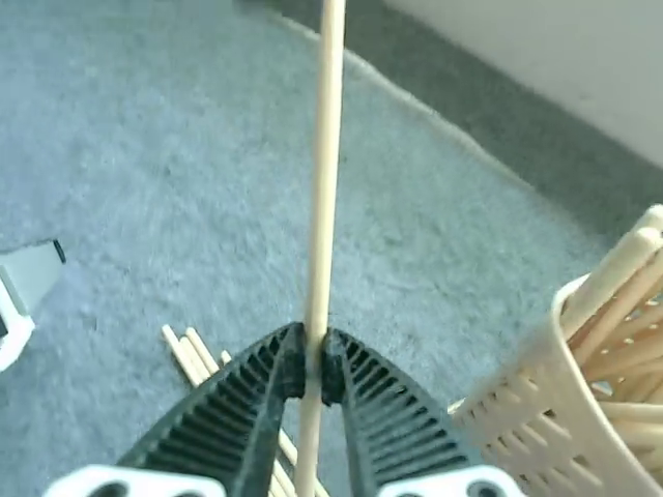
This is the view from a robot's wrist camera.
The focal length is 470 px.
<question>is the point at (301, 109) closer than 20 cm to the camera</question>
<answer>No.</answer>
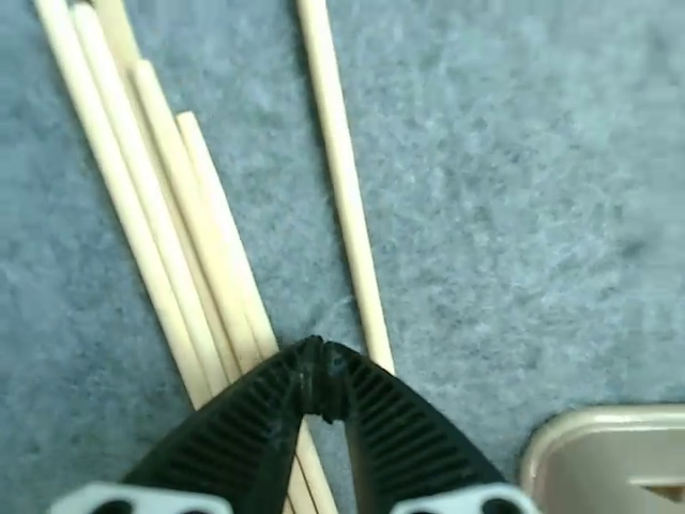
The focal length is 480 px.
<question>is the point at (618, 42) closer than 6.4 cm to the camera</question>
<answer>No.</answer>
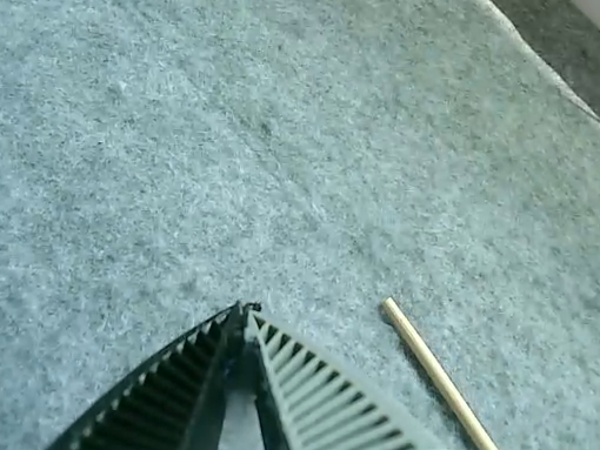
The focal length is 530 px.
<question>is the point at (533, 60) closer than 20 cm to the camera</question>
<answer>No.</answer>
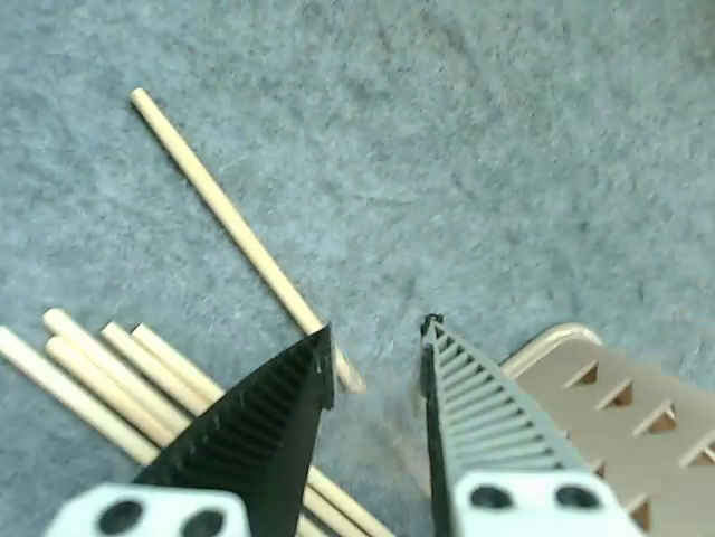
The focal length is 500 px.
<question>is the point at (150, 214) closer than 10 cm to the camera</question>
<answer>No.</answer>
